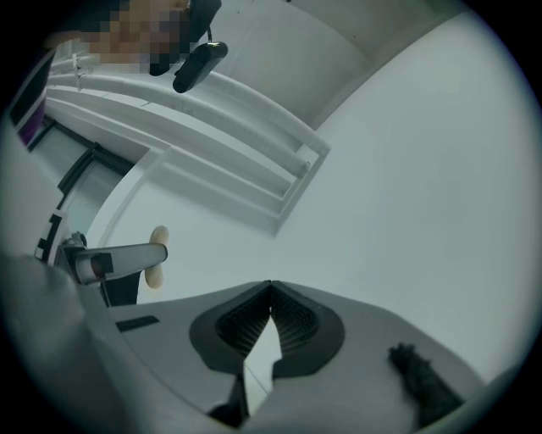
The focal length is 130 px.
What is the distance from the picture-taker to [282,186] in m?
1.066

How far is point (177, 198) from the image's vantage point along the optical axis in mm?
646

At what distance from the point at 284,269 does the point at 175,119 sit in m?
1.225

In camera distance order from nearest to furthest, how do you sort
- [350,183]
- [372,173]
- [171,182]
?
[372,173] → [350,183] → [171,182]

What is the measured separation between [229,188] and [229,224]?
0.266 meters

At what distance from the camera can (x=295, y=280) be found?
0.505 metres

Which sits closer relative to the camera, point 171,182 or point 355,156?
point 355,156

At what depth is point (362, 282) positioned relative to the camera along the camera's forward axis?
0.280m

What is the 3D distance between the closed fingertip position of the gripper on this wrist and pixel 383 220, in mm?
377

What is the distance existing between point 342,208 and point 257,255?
1.837ft

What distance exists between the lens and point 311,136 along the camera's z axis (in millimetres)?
662

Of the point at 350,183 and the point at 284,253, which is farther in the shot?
the point at 284,253

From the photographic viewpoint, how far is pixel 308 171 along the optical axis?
85.2 cm

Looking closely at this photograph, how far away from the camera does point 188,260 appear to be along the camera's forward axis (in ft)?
1.855

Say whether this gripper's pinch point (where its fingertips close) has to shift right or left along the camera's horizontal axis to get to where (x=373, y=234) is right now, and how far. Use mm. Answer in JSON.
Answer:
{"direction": "right", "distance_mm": 296}

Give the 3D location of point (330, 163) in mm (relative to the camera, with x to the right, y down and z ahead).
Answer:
(325, -299, 654)

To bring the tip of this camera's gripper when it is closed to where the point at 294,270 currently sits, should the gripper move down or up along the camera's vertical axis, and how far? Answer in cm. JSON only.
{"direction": "down", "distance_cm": 19.0}

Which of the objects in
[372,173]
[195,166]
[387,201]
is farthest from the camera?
[195,166]

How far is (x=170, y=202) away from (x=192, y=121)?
63.4 centimetres

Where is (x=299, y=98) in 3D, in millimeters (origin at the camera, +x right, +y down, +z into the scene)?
(359, -1594, 1357)

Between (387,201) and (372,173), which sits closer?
(387,201)

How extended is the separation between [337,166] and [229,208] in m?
0.678

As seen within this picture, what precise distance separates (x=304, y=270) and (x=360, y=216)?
0.297 metres

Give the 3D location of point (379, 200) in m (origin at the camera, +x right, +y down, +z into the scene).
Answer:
(0.332, -0.050, 0.329)

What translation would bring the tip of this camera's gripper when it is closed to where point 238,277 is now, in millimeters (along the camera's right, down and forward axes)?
(-186, 291, 562)

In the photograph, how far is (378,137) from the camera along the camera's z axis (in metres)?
0.398

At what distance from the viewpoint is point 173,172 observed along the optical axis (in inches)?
26.81
